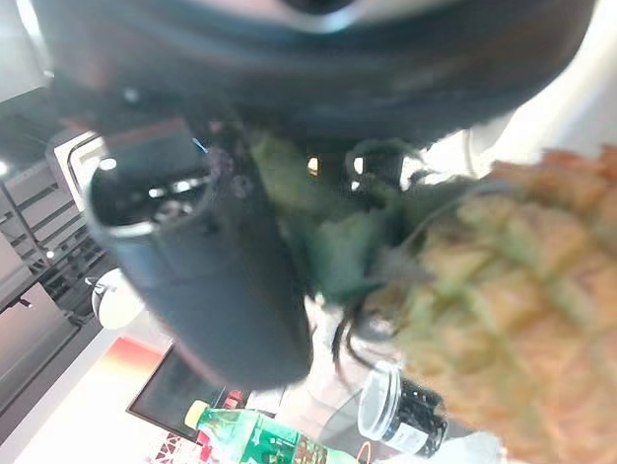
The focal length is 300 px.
depth reading for pixel (139, 147) - 50 mm
pixel (88, 188) depth value - 52 mm
range to pixel (300, 273) - 77 mm
est. distance pixel (445, 253) to pixel (88, 188) - 84 mm
